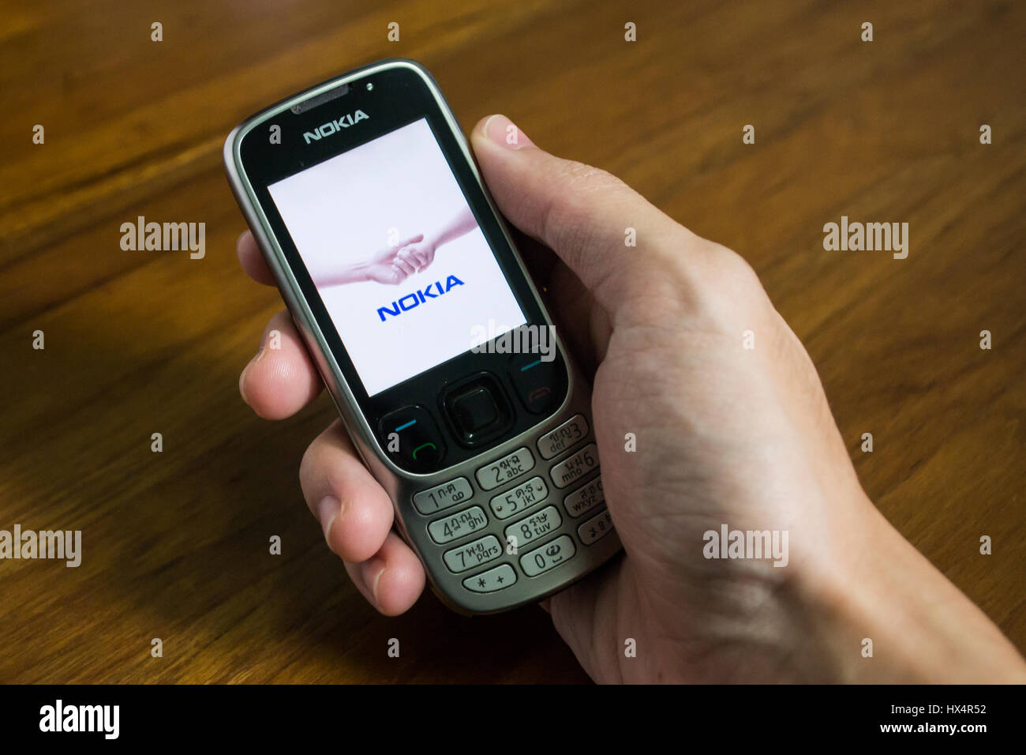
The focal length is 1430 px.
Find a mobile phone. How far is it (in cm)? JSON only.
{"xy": [426, 331], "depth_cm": 27.6}
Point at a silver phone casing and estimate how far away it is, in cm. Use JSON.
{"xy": [467, 471], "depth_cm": 27.3}
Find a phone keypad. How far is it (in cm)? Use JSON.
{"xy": [522, 505], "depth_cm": 27.2}
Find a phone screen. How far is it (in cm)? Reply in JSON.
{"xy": [397, 256], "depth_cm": 27.5}
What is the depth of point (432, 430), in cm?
27.4
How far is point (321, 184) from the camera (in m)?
0.275
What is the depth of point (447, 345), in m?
0.276
